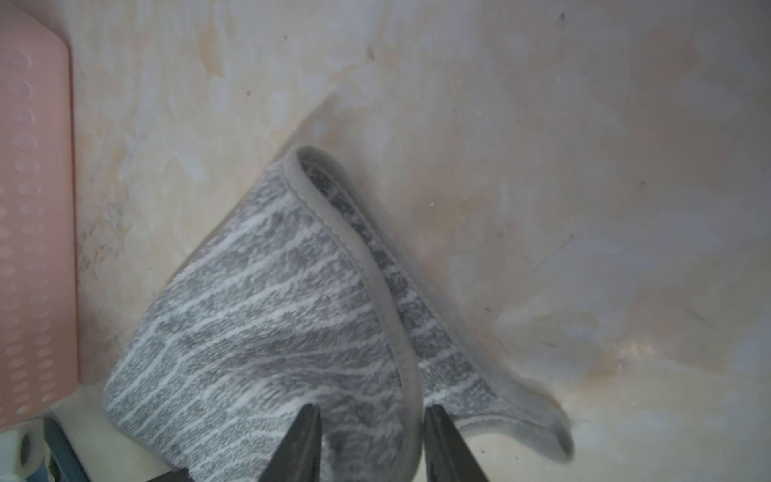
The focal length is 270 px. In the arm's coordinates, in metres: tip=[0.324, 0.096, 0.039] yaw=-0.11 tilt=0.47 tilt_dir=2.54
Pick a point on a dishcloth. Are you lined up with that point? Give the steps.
Dishcloth: at (258, 317)
Going straight down, the gripper lands at: (392, 387)
Gap right in the image: about -0.066 m
Gap up in the image: about 0.014 m
Image right, in the arm's axes = (cos(yaw), sin(yaw)) = (cos(-0.11), sin(-0.11)) = (0.994, -0.110)
Image up, in the arm's axes = (-sin(yaw), cos(yaw)) = (0.110, 0.994)
Move = gap right * image right + gap up * image up = -0.066 * (0.994, -0.110) + 0.014 * (0.110, 0.994) = (-0.064, 0.021) m
Target = tip + move = (0.324, 0.096) + (-0.064, 0.021) = (0.260, 0.117) m
Length of the move = sqrt((-0.064)^2 + 0.021^2) = 0.067 m
Lined up (within 0.02 m)? 0.067 >= 0.02, so no
